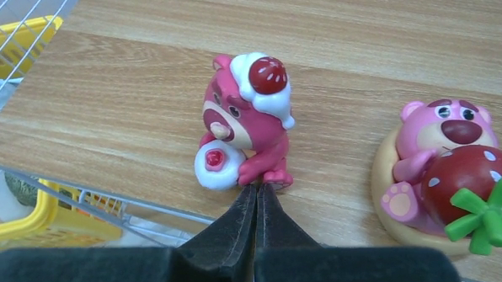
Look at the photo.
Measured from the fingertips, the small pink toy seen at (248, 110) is five centimetres away.
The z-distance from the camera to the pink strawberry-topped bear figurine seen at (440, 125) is twelve centimetres.
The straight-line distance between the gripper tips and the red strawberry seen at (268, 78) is six centimetres.
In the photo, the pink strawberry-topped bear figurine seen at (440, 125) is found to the right of the gripper.
